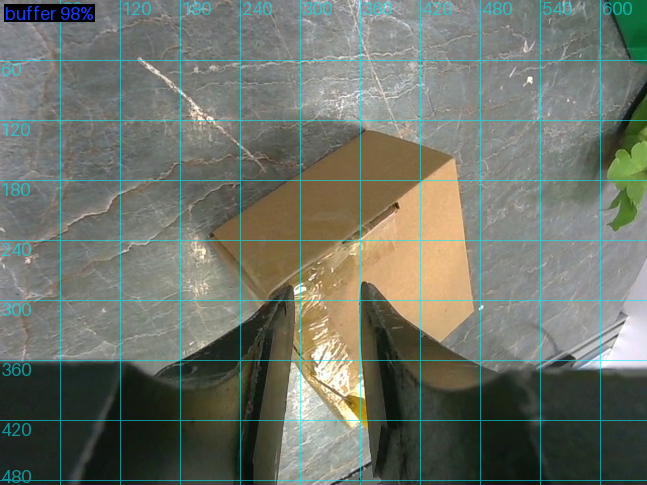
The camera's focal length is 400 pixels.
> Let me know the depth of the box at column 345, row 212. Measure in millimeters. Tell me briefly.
Roughly 165 mm.
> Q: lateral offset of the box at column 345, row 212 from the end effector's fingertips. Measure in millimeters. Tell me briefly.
9 mm to the right, approximately.
